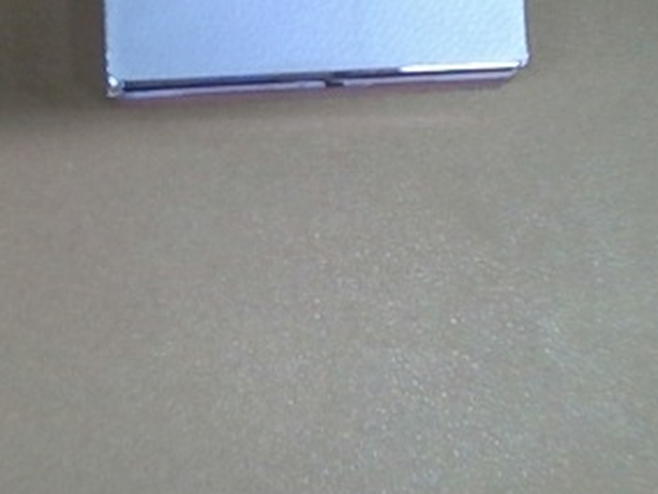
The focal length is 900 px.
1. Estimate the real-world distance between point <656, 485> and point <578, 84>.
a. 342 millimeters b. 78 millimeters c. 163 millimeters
b.
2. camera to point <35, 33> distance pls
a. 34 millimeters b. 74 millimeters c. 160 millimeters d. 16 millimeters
c.
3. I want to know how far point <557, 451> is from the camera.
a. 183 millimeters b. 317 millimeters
a.
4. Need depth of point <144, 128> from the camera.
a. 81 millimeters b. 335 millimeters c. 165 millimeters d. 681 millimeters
c.
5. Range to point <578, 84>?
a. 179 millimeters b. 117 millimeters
a.
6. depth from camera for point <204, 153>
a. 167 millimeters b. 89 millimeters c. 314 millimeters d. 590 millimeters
a.
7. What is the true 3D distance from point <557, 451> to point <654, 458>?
19 millimeters.
